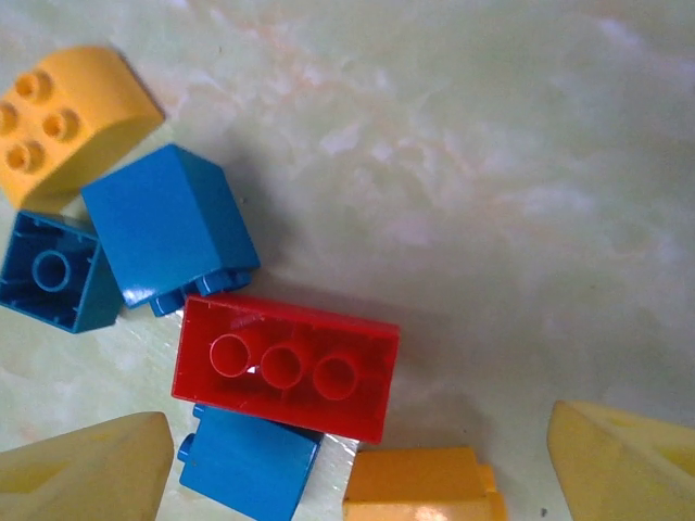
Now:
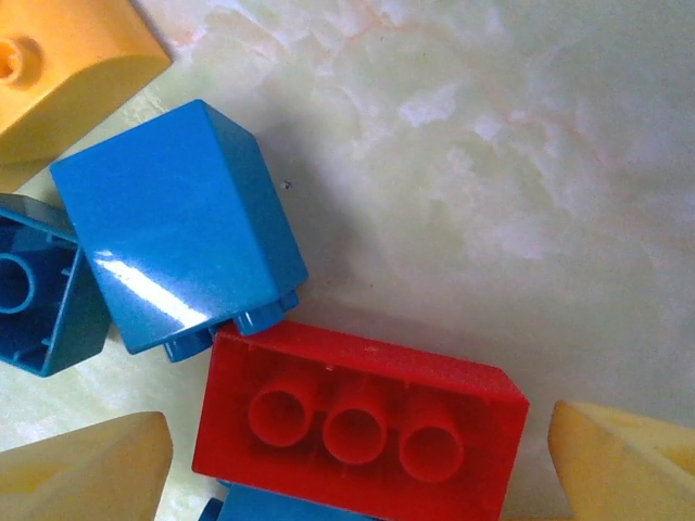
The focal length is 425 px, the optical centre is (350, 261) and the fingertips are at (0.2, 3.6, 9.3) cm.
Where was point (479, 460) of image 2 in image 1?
[370, 386]
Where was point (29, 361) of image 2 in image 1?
[65, 324]
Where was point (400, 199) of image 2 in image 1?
[323, 206]
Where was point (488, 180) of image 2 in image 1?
[384, 190]
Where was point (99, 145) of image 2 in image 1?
[110, 176]
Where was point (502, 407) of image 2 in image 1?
[382, 342]
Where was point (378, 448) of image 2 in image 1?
[298, 377]
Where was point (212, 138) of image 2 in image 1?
[180, 167]
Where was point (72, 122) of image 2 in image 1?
[96, 162]
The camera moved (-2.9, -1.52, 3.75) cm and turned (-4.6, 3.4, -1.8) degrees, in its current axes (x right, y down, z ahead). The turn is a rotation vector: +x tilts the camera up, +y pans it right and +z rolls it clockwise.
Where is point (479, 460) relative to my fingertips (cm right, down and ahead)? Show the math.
In image 1: (370, 386)
Lens distortion: small
With the camera's turn undone = (370, 386) rotated by (4.6, -3.4, 1.8) degrees = (341, 350)
Shift in x = 341 − 479 = -138 px
Pixels from centre = 341 − 350 = -9 px
Depth = (focal length × move right − pixels from centre × move ahead) ÷ shift = (425 × (-2.9) − (-9) × 3.75) ÷ (-138) = (-1232.5 − (-33.75)) ÷ (-138) = -1198.75 ÷ (-138) = 8.7 cm
Right of the camera = (x − centre x) × depth ÷ focal length = (479 − 350) × 8.7 ÷ 425 = 2.6 cm
Down from the camera = (y − centre y) × depth ÷ focal length = (460 − 261) × 8.7 ÷ 425 = 4.1 cm
Offset = (right, down, depth) − fingertips = (2.6, 4.1, 8.7) − (0.2, 3.6, 9.3) = (2.4, 0.5, -0.6) cm
Between the fingers? maybe
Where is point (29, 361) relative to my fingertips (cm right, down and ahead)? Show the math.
In image 1: (65, 324)
Lens distortion: small
With the camera's turn undone = (65, 324) rotated by (4.6, -3.4, 1.8) degrees = (28, 282)
Shift in y = 282 − 361 = -79 px
Pixels from centre = 282 − 261 = 21 px
Depth = (focal length × move down − pixels from centre × move ahead) ÷ shift = (425 × (-1.52) − 21 × 3.75) ÷ (-79) = (-646 − 78.75) ÷ (-79) = -724.75 ÷ (-79) = 9.2 cm
Right of the camera = (x − centre x) × depth ÷ focal length = (29 − 350) × 9.2 ÷ 425 = -6.9 cm
Down from the camera = (y − centre y) × depth ÷ focal length = (361 − 261) × 9.2 ÷ 425 = 2.2 cm
Offset = (right, down, depth) − fingertips = (-6.9, 2.2, 9.2) − (0.2, 3.6, 9.3) = (-7.1, -1.4, -0.1) cm
Between the fingers? no
